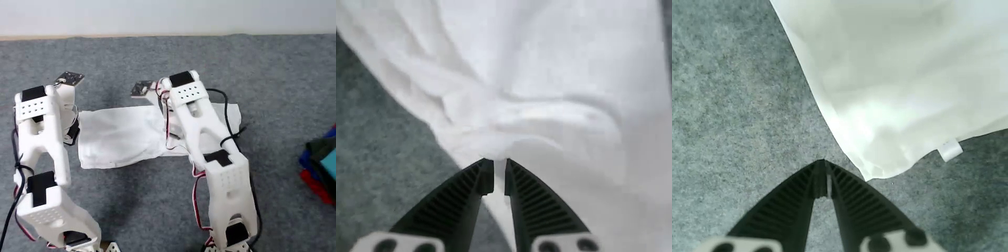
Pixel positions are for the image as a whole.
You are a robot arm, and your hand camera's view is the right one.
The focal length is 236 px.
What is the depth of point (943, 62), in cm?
14.9
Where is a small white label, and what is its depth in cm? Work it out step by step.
Position in the image: (950, 151)
Edges: (941, 155), (959, 144)
Size in the image = sqrt((959 - 941)**2 + (155 - 144)**2) = 21 px
True size ~ 1.5 cm
Distance from the camera = focal length * true size / size in the image = 236 * 1.5 / 21 = 16.9 cm
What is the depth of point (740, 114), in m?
0.159
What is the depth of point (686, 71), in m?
0.146
